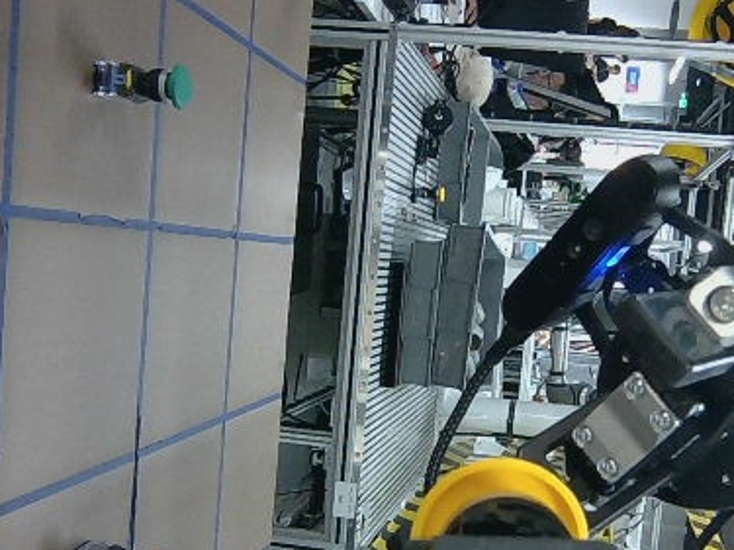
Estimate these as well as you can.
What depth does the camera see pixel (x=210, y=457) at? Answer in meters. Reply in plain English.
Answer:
Pixel (x=210, y=457) sits about 1.176 m away.
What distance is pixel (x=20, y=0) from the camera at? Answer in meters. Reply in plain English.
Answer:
0.741 m from the camera.
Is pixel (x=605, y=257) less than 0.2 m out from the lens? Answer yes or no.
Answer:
No
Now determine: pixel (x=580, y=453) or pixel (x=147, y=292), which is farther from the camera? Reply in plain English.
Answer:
Pixel (x=147, y=292), it's more distant.
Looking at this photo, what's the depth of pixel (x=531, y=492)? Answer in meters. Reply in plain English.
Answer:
I'd estimate 0.186 m.
